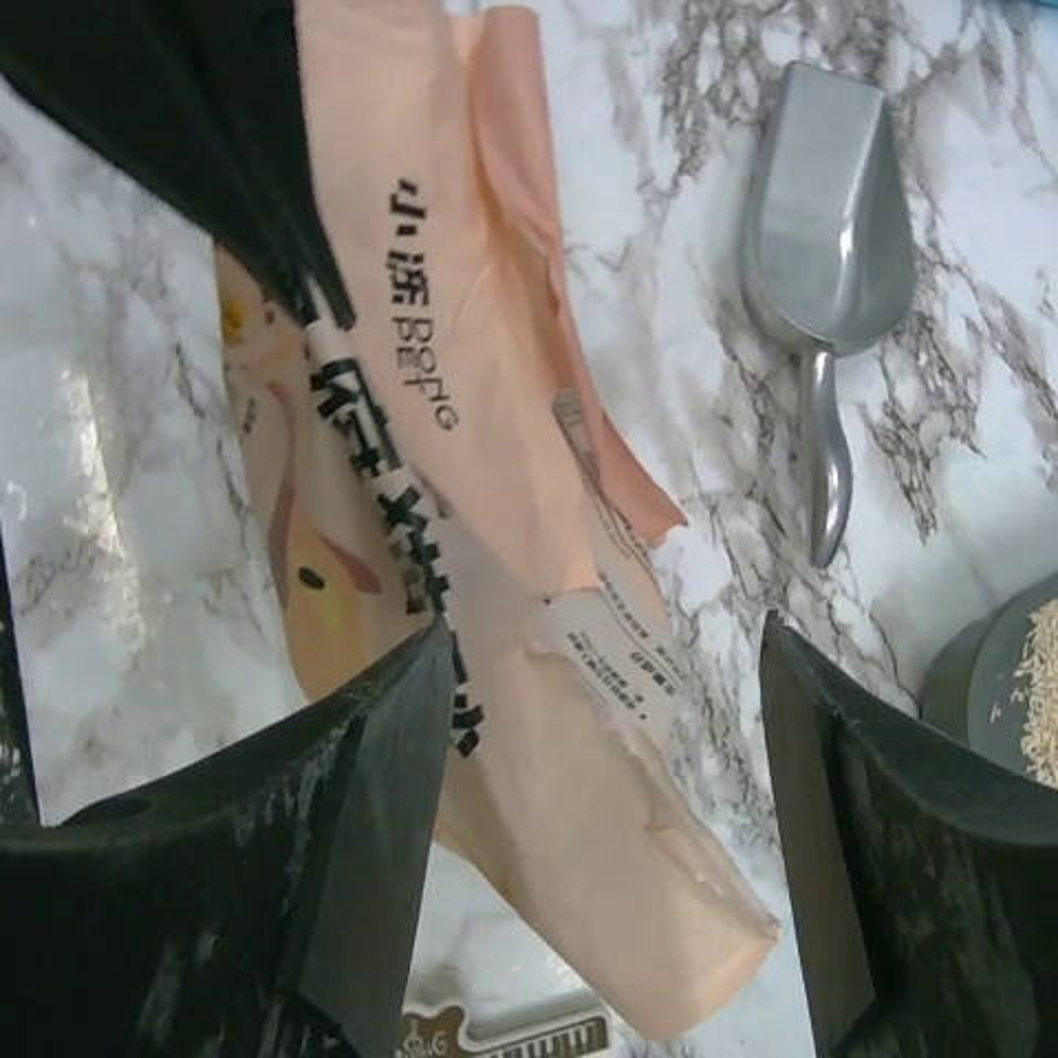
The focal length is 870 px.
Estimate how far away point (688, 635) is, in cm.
37.5
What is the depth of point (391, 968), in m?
0.111
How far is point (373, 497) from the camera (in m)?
0.184
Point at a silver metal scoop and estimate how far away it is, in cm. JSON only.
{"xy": [827, 241], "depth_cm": 41.7}
